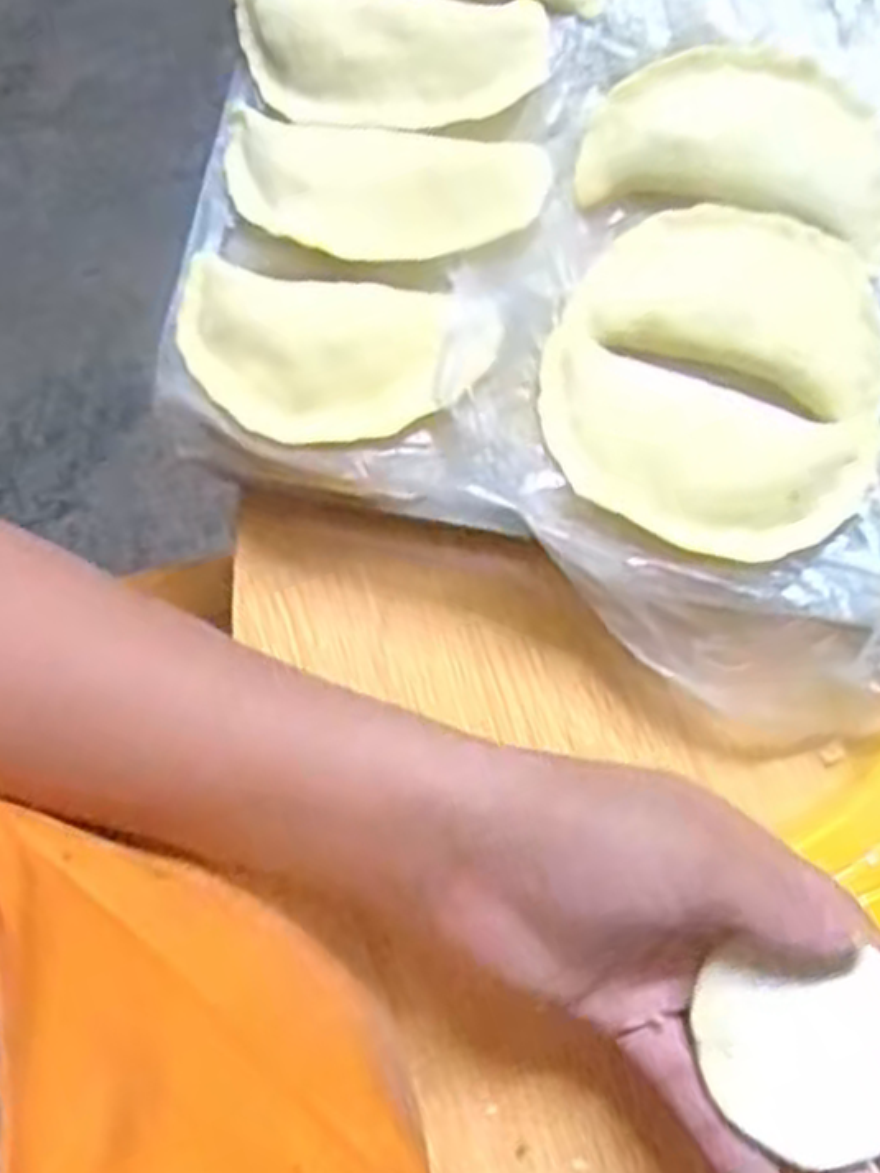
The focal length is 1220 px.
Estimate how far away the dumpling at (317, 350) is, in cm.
39.9
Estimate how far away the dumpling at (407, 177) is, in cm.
41.1
